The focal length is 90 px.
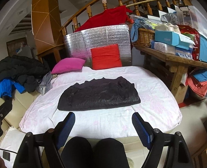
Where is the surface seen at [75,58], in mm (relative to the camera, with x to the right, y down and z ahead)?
(-348, -320, 1018)

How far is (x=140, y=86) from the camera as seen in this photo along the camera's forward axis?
60.6 centimetres

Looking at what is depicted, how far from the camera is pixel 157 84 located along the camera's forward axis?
59.6 cm

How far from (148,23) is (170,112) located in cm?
79.4

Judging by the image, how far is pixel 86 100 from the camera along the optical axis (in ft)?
1.514

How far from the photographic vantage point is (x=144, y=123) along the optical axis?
0.080 m

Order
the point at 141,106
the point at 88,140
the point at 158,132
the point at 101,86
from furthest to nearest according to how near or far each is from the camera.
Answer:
the point at 101,86 → the point at 141,106 → the point at 88,140 → the point at 158,132

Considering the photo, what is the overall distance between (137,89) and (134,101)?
171 millimetres

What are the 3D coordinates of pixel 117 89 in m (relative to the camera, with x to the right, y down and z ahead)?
(0.081, 0.033, 0.507)

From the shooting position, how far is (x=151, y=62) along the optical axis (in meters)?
1.118

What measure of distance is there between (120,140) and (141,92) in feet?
1.126

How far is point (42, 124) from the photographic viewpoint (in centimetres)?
40.8

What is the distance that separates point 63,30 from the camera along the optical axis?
3.525 feet

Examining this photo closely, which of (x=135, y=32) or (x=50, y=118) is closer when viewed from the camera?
(x=50, y=118)

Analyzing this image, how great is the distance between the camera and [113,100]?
1.463 feet

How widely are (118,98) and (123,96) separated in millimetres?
28

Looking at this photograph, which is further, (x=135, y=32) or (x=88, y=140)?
(x=135, y=32)
